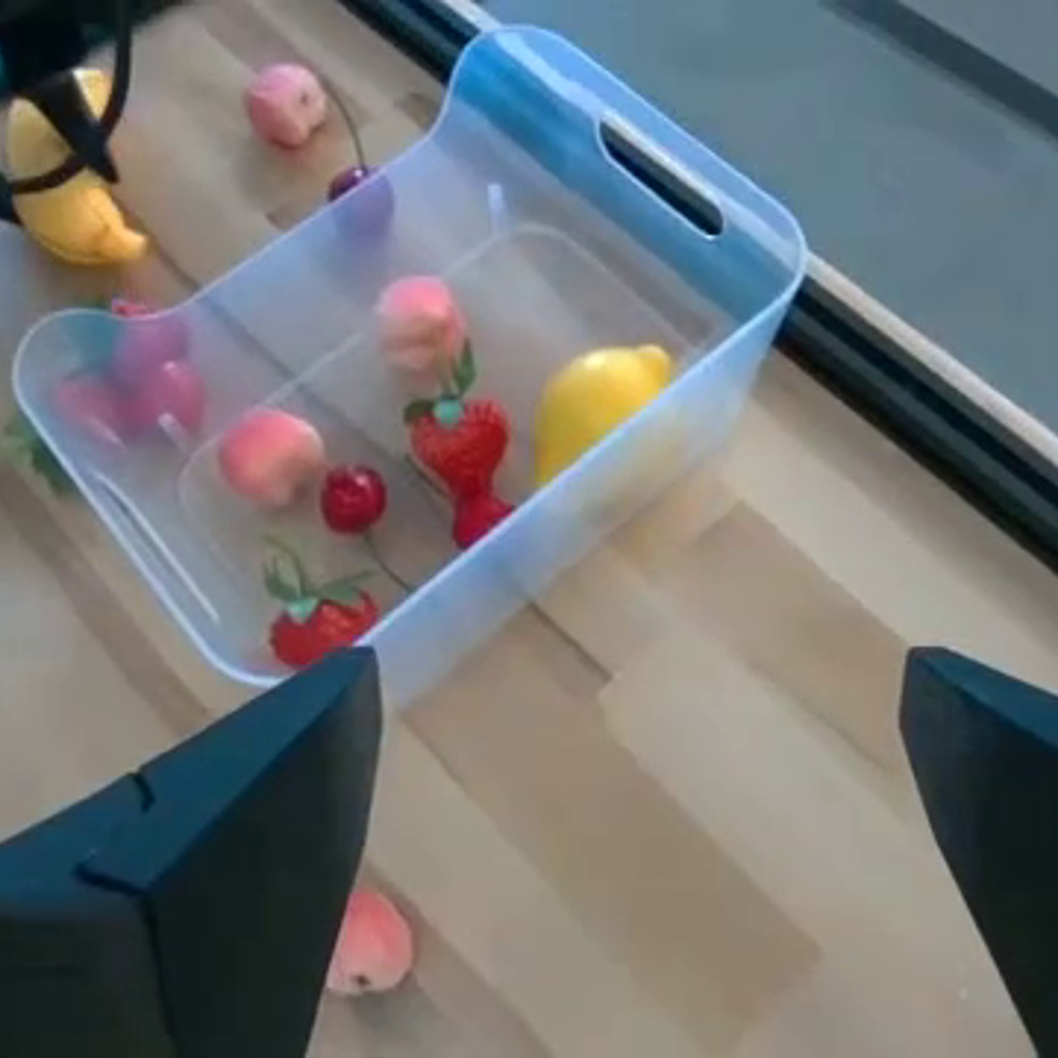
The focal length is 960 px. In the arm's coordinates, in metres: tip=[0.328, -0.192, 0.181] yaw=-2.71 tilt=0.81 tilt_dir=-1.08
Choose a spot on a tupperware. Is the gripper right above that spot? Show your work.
Tupperware: at (598, 236)
Where the gripper would land: (657, 869)
Error right in the image ≈ -0.015 m
Error up in the image ≈ 0.225 m
Image right, in the arm's axes = (cos(yaw), sin(yaw)) = (cos(-2.71), sin(-2.71)) = (-0.908, -0.418)
Image up, in the arm's axes = (-sin(yaw), cos(yaw)) = (0.418, -0.908)
Move = error right × image right + error up × image up = -0.015 × (-0.908, -0.418) + 0.225 × (0.418, -0.908) = (0.108, -0.198) m
Target = tip + move = (0.328, -0.192) + (0.108, -0.198) = (0.436, -0.390) m
Distance to move = √(0.108² + (-0.198)²) = 0.226 m
Lined up (within 0.02 m)? 0.226 ≥ 0.02, so no
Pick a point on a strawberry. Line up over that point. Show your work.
Strawberry: at (330, 612)
Where the gripper would land: (657, 869)
Error right in the image ≈ -0.093 m
Error up in the image ≈ 0.067 m
Image right, in the arm's axes = (cos(yaw), sin(yaw)) = (cos(-2.71), sin(-2.71)) = (-0.908, -0.418)
Image up, in the arm's axes = (-sin(yaw), cos(yaw)) = (0.418, -0.908)
Move = error right × image right + error up × image up = -0.093 × (-0.908, -0.418) + 0.067 × (0.418, -0.908) = (0.112, -0.022) m
Target = tip + move = (0.328, -0.192) + (0.112, -0.022) = (0.440, -0.214) m
Distance to move = √(0.112² + (-0.022)²) = 0.114 m
Already lined up (within 0.02 m)? 0.114 ≥ 0.02, so no
